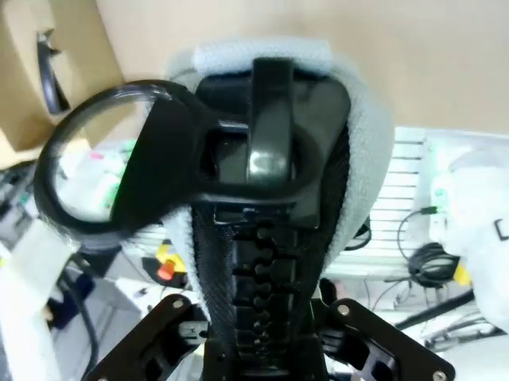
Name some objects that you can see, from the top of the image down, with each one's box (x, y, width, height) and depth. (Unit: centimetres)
cardboard box: [0, 0, 127, 168], 22.9 cm
black plastic handle: [37, 29, 33, 86], 26.6 cm
black cable: [397, 206, 62, 82], 55.5 cm
black cable: [394, 290, 81, 40], 54.7 cm

